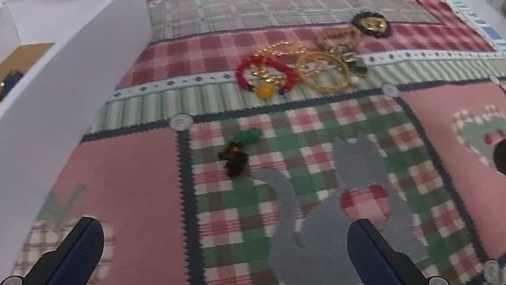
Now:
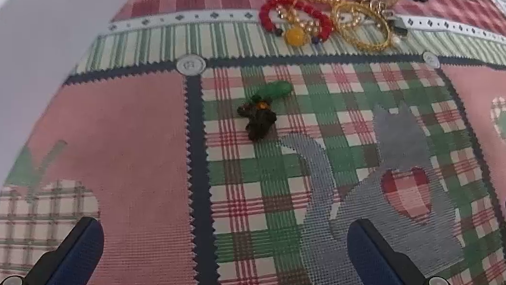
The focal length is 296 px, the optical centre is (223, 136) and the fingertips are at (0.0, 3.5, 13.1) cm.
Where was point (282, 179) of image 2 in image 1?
[254, 204]
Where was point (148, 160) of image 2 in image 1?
[150, 197]
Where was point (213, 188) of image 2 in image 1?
[200, 214]
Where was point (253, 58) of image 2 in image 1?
[230, 112]
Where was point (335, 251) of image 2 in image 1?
[300, 256]
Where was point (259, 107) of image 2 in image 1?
[233, 150]
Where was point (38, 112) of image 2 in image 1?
[61, 164]
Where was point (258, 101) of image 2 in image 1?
[232, 146]
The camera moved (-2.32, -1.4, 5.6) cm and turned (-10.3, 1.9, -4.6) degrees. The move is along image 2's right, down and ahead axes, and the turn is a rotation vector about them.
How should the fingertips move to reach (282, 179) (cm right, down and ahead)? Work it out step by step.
Match in image 1: (254, 204)
Lens distortion: small
With the camera's turn undone = (254, 204) rotated by (10.3, -1.9, 4.6) degrees = (240, 151)
Disparity in x = 240 - 282 = -42 px
Pixels from centre = 240 - 223 = 17 px
Depth = (focal length × move right - pixels from centre × move ahead) / disparity = (296 × (-2.32) - 17 × 5.6) / (-42) = (-686.72 - 95.2) / (-42) = -781.92 / (-42) = 18.6 cm
Right of the camera = (x - centre x) × depth / focal length = (282 - 223) × 18.6 / 296 = 3.7 cm
Down from the camera = (y - centre y) × depth / focal length = (179 - 136) × 18.6 / 296 = 2.7 cm
From the fingertips = (right, down, depth) - fingertips = (3.7, 2.7, 18.6) - (0.0, 3.5, 13.1) = (3.7, -0.8, 5.5) cm
Is that point where the fingertips would close? no
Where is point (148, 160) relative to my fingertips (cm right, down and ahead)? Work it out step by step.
Match in image 1: (150, 197)
Lens distortion: small
With the camera's turn undone = (150, 197) rotated by (10.3, -1.9, 4.6) degrees = (138, 137)
Disparity in y = 137 - 160 = -23 px
Pixels from centre = 137 - 136 = 1 px
Depth = (focal length × move down - pixels from centre × move ahead) / disparity = (296 × (-1.4) - 1 × 5.6) / (-23) = (-414.4 - 5.6) / (-23) = -420 / (-23) = 18.3 cm
Right of the camera = (x - centre x) × depth / focal length = (148 - 223) × 18.3 / 296 = -4.6 cm
Down from the camera = (y - centre y) × depth / focal length = (160 - 136) × 18.3 / 296 = 1.5 cm
From the fingertips = (right, down, depth) - fingertips = (-4.6, 1.5, 18.3) - (0.0, 3.5, 13.1) = (-4.6, -2.0, 5.2) cm
Is that point where the fingertips would close? no
